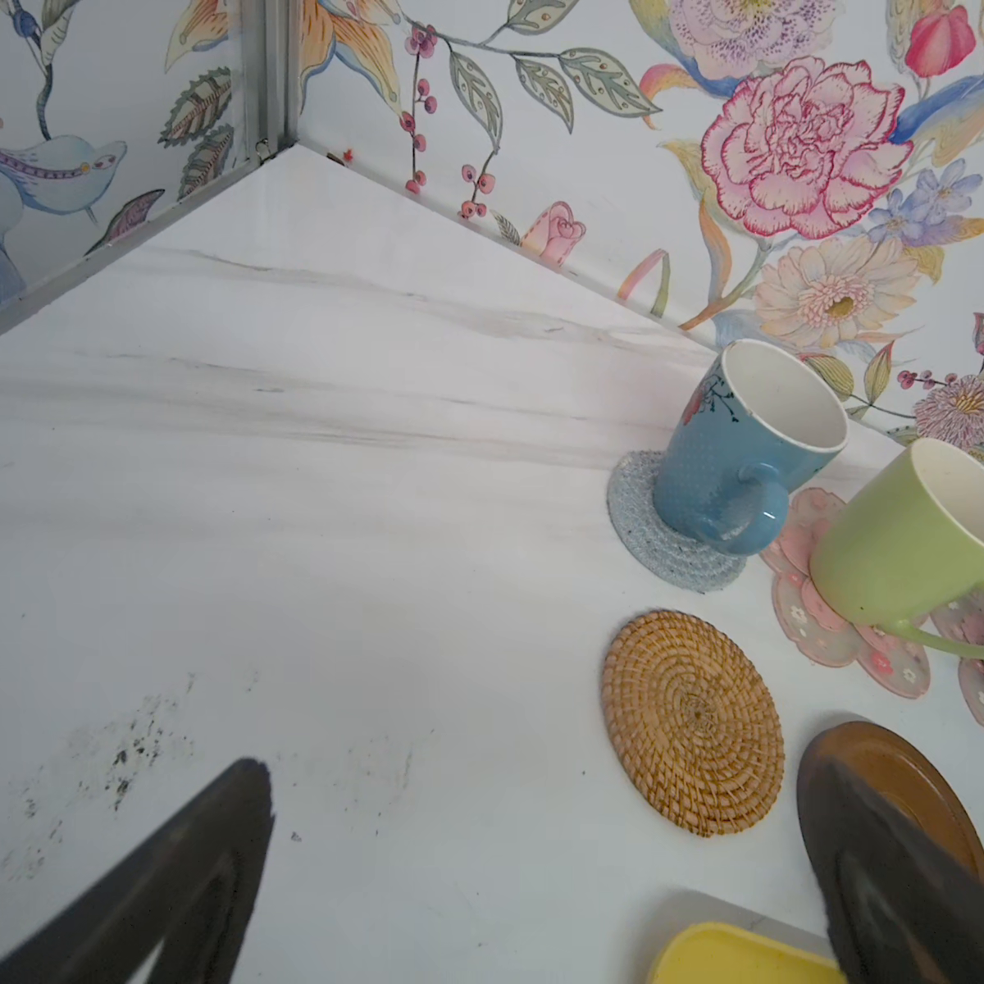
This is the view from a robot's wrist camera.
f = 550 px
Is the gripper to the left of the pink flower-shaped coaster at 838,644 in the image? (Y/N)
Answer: Y
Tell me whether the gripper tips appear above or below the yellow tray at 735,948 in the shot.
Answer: above
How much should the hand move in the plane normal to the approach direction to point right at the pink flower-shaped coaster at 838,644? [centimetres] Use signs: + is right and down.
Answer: +20.1, +16.7
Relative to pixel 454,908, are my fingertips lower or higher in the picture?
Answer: higher
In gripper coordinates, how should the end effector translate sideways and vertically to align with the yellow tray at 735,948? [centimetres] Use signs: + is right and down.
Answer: +8.4, +18.1
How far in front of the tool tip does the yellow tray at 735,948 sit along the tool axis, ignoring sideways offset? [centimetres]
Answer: 6.2
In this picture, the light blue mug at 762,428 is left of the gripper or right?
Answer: right
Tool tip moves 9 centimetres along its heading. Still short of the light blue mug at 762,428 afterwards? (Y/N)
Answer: Y
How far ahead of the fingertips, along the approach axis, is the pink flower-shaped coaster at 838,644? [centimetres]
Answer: 21.6
